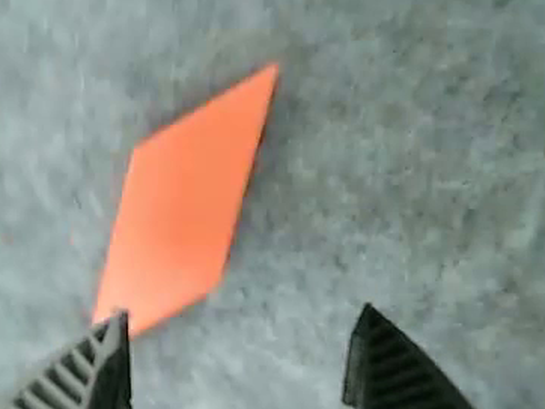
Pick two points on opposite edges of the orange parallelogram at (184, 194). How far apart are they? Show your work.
True size ≈ 2.5 cm
Edges: (126, 178), (240, 210)
Size in the image = √((240 - 126)² + (210 - 178)²) = 118 px
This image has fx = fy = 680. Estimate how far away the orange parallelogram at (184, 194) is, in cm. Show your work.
Distance = focal length × true size / size in the image = 680 × 2.5 / 118 = 14.4 cm
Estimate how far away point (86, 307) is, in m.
0.16
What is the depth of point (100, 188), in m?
0.15
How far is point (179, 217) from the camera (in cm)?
14.4
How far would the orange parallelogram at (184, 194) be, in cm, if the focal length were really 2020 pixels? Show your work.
Distance = focal length × true size / size in the image = 2020 × 2.5 / 118 = 42.8 cm
